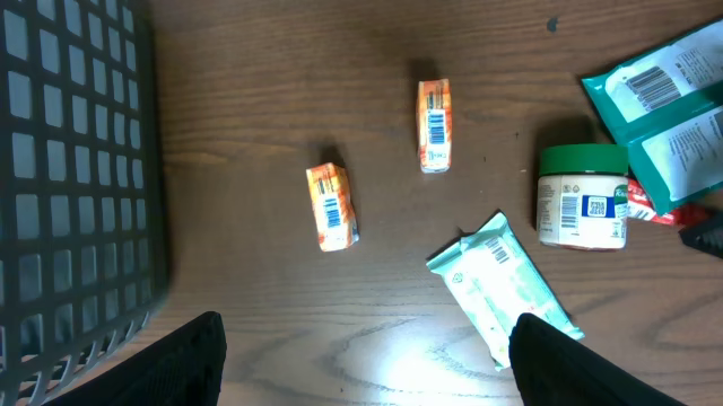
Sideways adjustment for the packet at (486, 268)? Around 11.2 cm right.
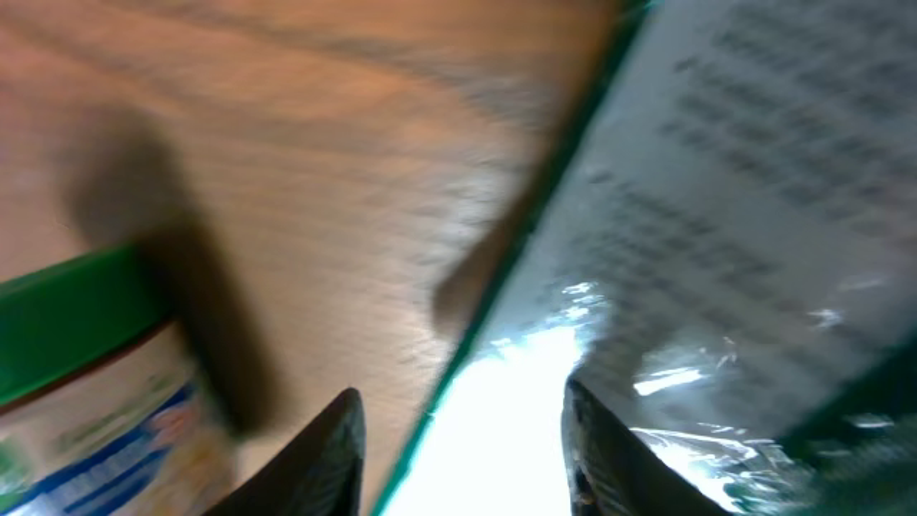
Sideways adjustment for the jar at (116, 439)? Around 8.2 cm left.
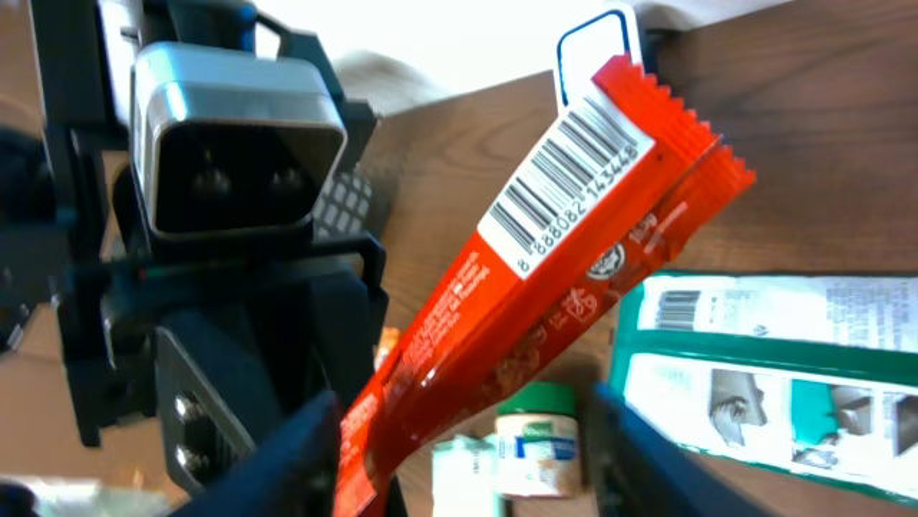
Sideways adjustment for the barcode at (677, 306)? Around 17.5 cm right.
